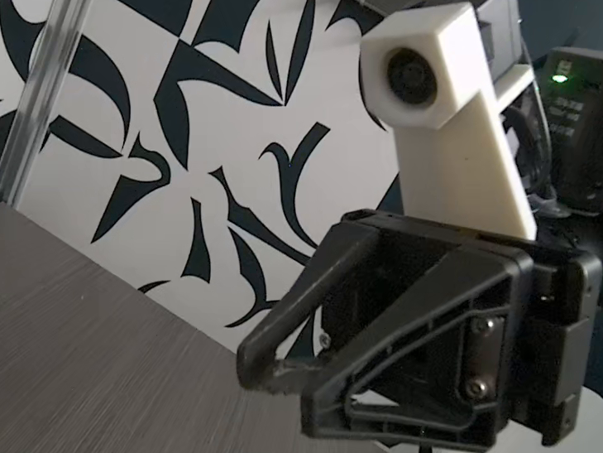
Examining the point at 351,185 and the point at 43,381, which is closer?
the point at 43,381

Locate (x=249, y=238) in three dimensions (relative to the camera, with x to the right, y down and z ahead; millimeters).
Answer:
(-76, 16, 773)

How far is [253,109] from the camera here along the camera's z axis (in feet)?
2.42

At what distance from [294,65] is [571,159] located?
512 millimetres

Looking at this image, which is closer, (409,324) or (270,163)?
(409,324)

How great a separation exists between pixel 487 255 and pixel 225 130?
59.1cm

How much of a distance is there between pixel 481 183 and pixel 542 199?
0.234 feet

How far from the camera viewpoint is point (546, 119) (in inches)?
10.34

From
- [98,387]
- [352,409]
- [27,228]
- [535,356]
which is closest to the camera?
[352,409]

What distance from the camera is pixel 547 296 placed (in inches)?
7.97

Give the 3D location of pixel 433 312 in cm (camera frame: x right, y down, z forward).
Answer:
(3.9, 2.5, 17.9)

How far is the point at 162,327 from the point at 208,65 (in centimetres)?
32.5

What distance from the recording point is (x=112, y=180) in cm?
77.2

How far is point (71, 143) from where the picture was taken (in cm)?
76.6

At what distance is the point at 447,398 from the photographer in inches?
7.82

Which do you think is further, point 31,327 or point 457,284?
point 31,327

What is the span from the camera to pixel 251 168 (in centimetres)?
75.4

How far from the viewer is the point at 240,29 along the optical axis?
722mm

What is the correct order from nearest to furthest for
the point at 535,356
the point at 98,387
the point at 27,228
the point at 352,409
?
the point at 352,409 < the point at 535,356 < the point at 98,387 < the point at 27,228

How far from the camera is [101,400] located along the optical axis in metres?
0.50

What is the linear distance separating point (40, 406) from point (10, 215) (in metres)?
0.34

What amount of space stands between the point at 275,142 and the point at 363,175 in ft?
0.40

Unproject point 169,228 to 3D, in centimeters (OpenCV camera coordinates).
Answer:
(-19.3, 0.2, 77.9)
